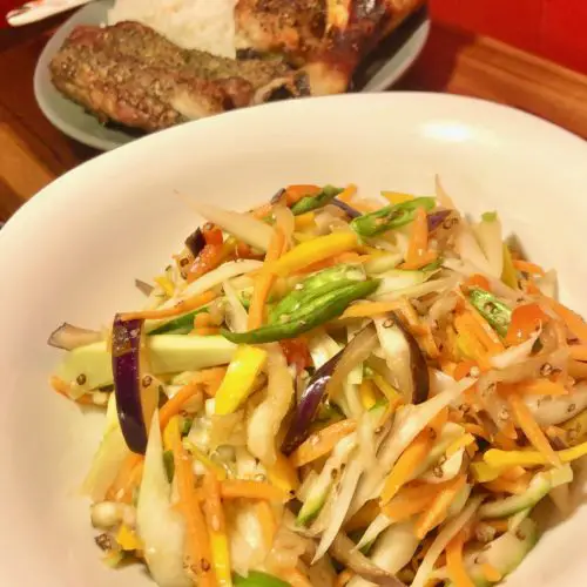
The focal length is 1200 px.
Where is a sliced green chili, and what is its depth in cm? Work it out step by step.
Pixel: (307, 315)
Opposite edges: (233, 342), (378, 284)
Size in the image = sqrt((378 - 233)^2 + (342 - 284)^2) = 156 px
Actual size: about 5.0 cm
Depth = focal length * actual size / size in the image = 1200 * 5.0 / 156 = 38.5 cm
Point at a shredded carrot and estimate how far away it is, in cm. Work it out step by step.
Pixel: (265, 281)
Opposite edges: (251, 329), (279, 228)
Size in the image = sqrt((279 - 251)^2 + (329 - 228)^2) = 105 px
Actual size: about 3.5 cm
Depth = focal length * actual size / size in the image = 1200 * 3.5 / 105 = 40.0 cm
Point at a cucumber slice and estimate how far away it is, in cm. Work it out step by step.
Pixel: (157, 351)
Opposite edges: (59, 368), (235, 346)
Size in the image = sqrt((235 - 59)^2 + (368 - 346)^2) = 177 px
Actual size: about 5.9 cm
Depth = focal length * actual size / size in the image = 1200 * 5.9 / 177 = 40.0 cm
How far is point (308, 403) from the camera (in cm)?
37.0
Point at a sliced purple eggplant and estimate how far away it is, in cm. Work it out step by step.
Pixel: (132, 383)
Opposite edges: (119, 315), (140, 453)
Size in the image = sqrt((140 - 119)^2 + (453 - 315)^2) = 140 px
Actual size: about 4.5 cm
Depth = focal length * actual size / size in the image = 1200 * 4.5 / 140 = 38.6 cm
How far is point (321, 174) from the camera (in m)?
0.471
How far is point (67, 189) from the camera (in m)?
0.456
